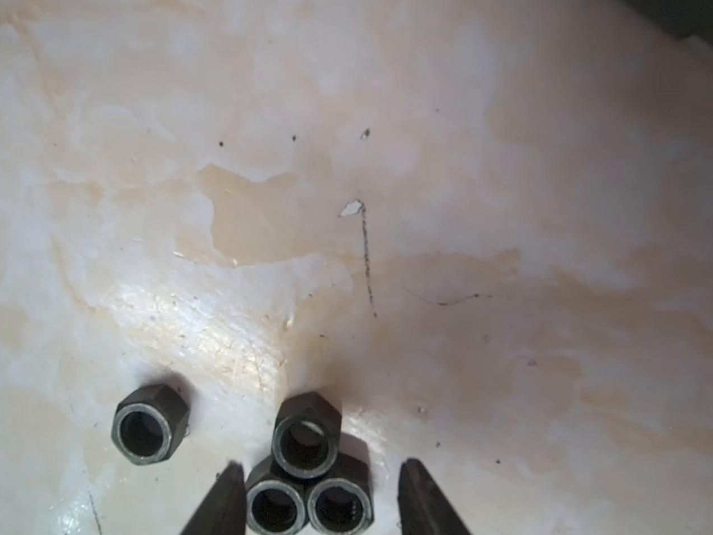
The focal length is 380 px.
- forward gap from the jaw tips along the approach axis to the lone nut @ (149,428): 2.9 cm
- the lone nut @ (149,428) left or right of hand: left
